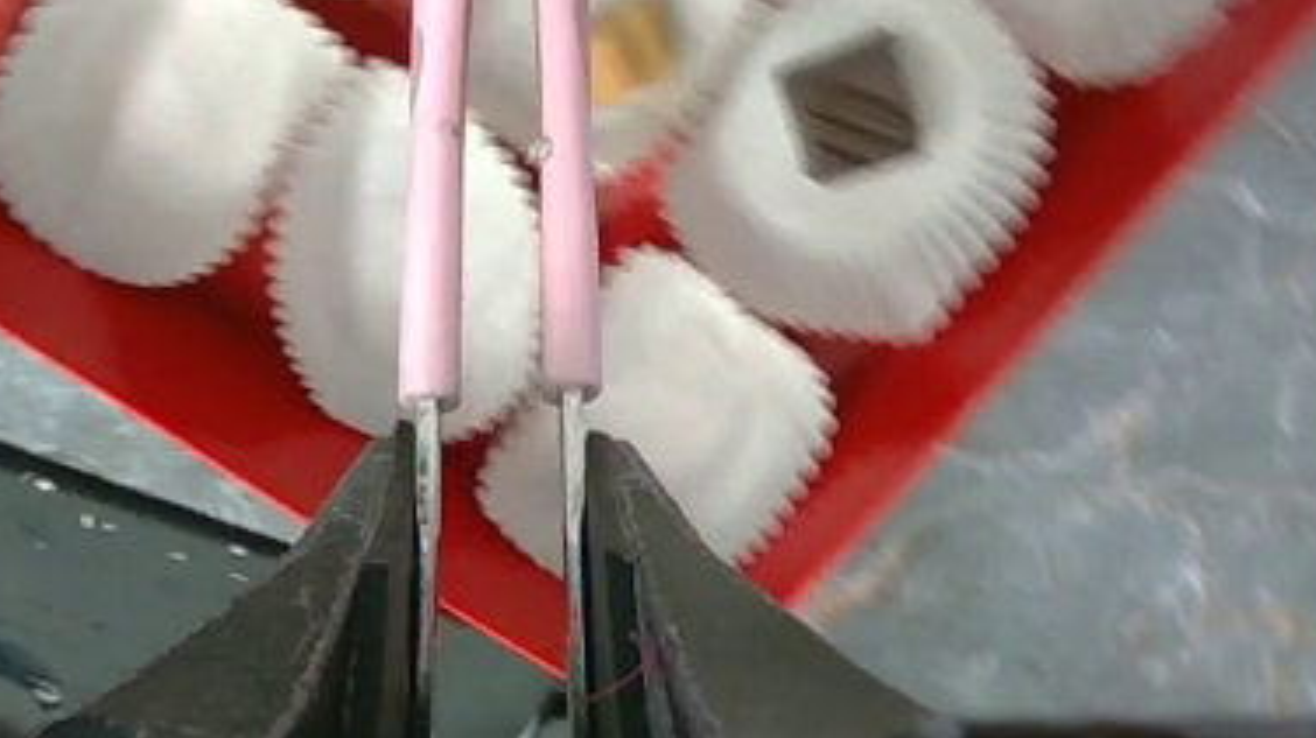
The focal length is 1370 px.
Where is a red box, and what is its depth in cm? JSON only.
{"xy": [190, 358], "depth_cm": 30.8}
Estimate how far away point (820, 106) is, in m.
0.299
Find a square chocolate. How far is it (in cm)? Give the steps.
Position in the image: (852, 106)
Edges: (835, 51), (869, 168)
Apparent size = √((869 − 835)² + (168 − 51)²) = 122 px
True size ≈ 2.7 cm
Distance = focal length × true size / apparent size = 1370 × 2.7 / 122 = 30.3 cm
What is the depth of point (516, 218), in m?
0.303
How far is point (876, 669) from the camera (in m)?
0.360
